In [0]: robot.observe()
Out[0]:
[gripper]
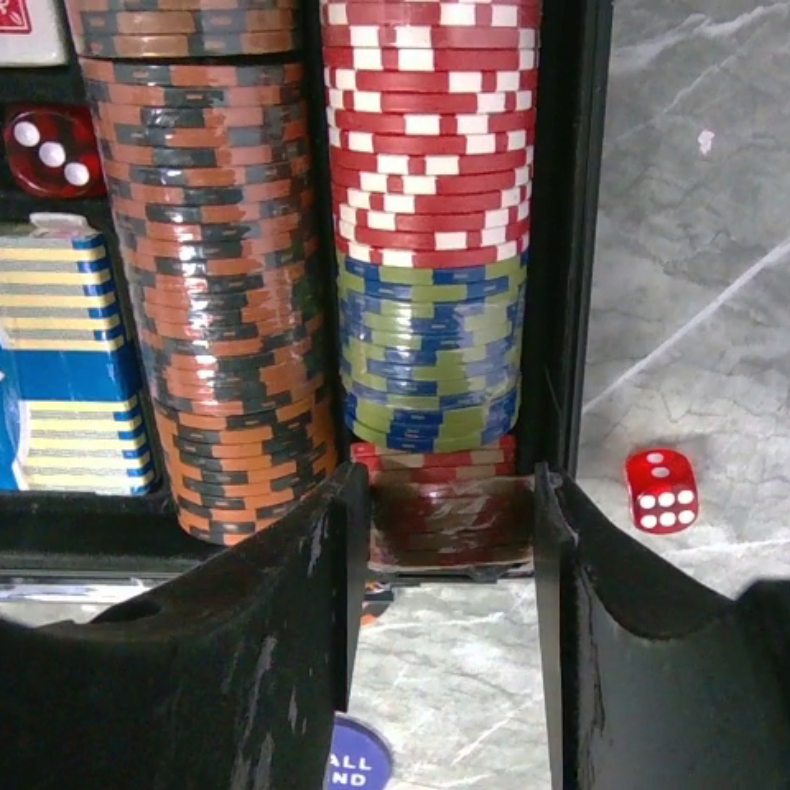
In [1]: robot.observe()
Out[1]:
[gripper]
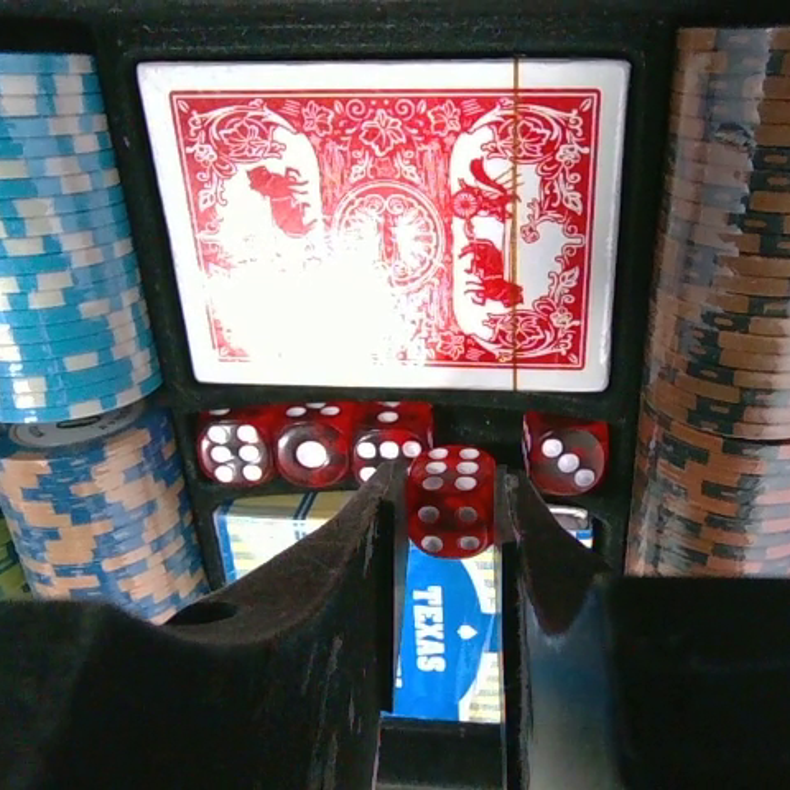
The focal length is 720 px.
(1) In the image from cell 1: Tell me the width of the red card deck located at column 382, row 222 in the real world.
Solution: 8.8 centimetres
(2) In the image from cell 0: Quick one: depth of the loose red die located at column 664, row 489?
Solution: 18.9 centimetres
